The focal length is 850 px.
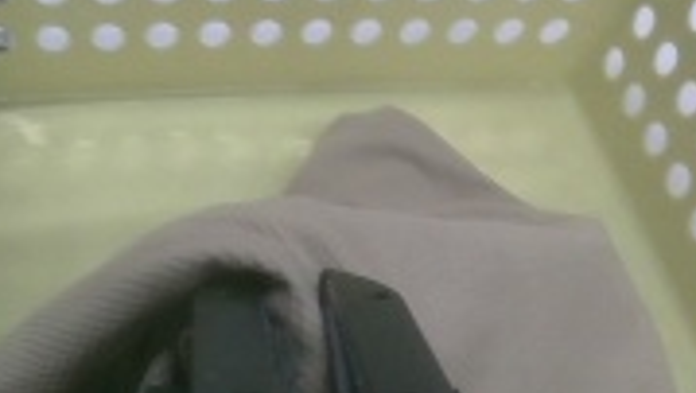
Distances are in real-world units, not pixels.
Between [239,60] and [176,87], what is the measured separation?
2.0 cm

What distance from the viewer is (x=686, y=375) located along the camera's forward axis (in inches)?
9.01

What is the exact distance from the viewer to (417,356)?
0.293 ft

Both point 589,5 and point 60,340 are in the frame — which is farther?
point 589,5

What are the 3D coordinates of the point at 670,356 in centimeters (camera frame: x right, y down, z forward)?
(8.3, 4.2, 23.2)

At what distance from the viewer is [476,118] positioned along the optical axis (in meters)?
0.272

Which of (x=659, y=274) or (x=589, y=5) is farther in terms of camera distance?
(x=589, y=5)

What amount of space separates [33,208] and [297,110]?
84 millimetres

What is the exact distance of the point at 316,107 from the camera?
26.0 cm

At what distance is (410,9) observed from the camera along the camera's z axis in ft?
0.832

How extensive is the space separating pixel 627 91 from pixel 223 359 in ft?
0.677

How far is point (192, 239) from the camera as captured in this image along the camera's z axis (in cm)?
10.8

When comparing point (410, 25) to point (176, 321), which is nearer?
point (176, 321)

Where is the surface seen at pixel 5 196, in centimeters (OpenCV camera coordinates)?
(-9.1, 0.0, 21.6)

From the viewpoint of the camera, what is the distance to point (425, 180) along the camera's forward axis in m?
0.230

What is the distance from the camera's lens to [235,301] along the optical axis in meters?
0.099

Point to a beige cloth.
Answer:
[472,274]

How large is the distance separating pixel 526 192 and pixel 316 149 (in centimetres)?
6.6
